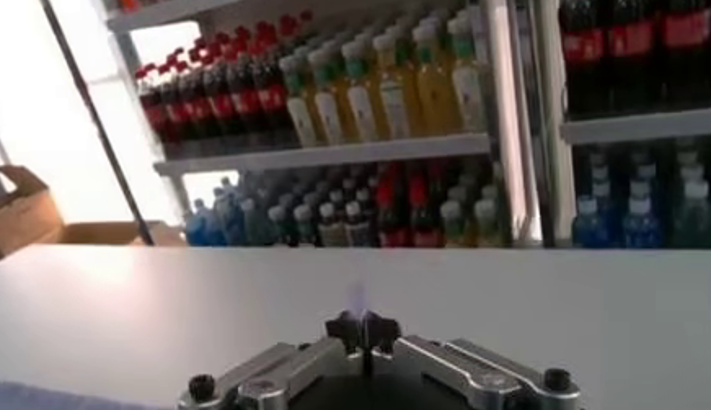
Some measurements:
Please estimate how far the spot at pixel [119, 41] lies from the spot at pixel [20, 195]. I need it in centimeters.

119.2 centimeters.

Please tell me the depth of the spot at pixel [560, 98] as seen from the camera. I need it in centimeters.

91.9 centimeters.

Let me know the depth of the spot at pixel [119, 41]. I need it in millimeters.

2084 millimeters.

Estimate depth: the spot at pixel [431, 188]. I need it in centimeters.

111.3 centimeters.

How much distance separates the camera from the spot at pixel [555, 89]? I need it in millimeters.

923 millimeters.

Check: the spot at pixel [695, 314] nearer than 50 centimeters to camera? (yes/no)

Yes.

